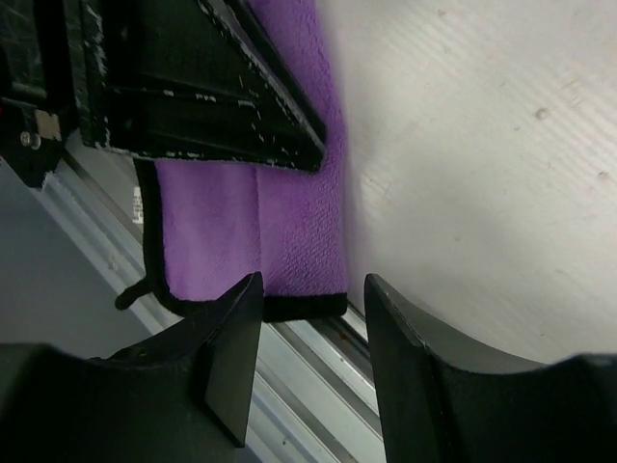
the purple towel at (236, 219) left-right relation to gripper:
left
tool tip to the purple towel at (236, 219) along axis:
0.04 m
